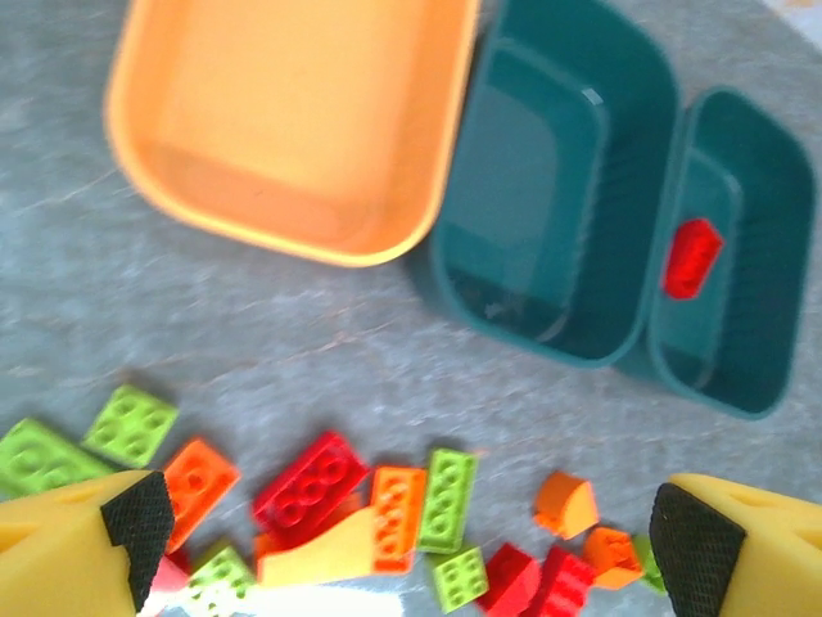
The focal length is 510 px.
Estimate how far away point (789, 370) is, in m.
0.40
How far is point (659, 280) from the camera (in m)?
0.34
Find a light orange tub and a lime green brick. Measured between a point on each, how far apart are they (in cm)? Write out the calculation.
Light orange tub: pixel (287, 125), depth ≈ 31.0 cm
Lime green brick: pixel (460, 579), depth ≈ 32.5 cm
Gap across the image ≈ 30.8 cm
Depth gap = 32.5 − 31.0 = 1.5 cm
Total distance = √(gap across the image² + depth gap²) = √(30.8² + 1.5²) = 30.8 cm
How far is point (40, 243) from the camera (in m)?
0.26
